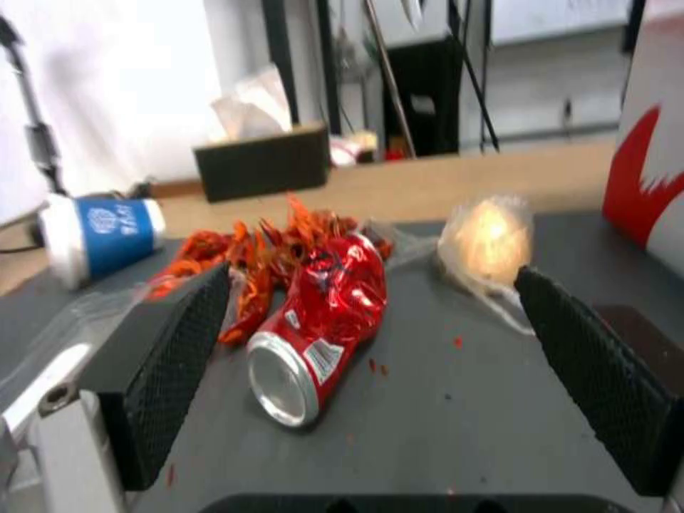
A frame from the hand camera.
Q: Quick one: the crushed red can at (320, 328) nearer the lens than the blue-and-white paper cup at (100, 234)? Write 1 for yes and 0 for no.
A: 1
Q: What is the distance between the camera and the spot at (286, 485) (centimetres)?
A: roughly 19.7 centimetres
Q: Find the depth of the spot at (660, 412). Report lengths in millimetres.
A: roughly 68 millimetres
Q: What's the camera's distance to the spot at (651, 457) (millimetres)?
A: roughly 70 millimetres
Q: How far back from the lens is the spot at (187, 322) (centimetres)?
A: roughly 8.9 centimetres
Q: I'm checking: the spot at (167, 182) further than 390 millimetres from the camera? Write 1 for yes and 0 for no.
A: 1
